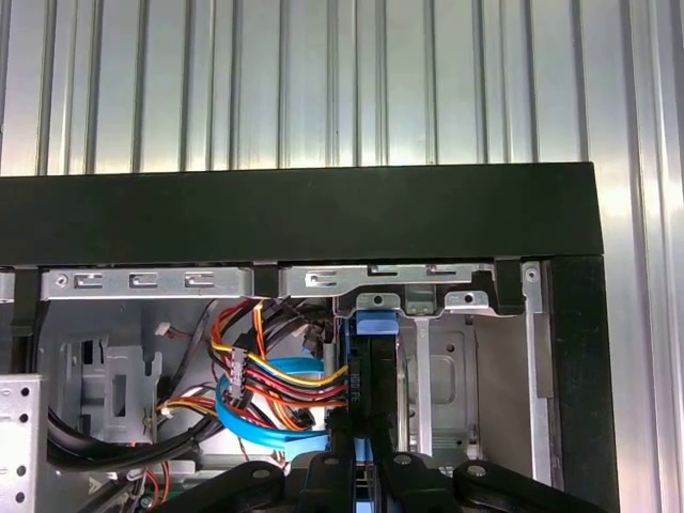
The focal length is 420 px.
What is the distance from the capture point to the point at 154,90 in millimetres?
347

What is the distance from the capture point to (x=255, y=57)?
348 mm

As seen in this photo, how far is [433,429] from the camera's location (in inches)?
12.38

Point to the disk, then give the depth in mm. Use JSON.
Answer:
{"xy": [375, 363], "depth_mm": 169}

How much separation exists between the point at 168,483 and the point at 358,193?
25.6cm

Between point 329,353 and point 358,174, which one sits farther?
point 329,353

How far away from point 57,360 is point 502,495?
0.747 feet

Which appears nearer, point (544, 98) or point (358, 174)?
point (358, 174)

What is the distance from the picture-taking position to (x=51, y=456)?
20.1 cm

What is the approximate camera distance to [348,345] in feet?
0.563

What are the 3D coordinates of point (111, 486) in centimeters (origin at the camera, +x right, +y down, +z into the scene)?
(-14.8, 14.4, 26.8)

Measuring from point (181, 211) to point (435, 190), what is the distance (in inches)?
3.80

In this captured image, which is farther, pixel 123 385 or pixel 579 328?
pixel 123 385

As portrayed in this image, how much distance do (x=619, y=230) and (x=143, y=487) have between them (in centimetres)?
40.2

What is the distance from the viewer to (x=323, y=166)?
33.9 centimetres

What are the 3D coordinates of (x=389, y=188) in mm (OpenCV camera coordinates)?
(18, -27, 158)

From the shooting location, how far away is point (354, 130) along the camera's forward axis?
34.1 cm

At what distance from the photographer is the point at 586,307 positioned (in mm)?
151
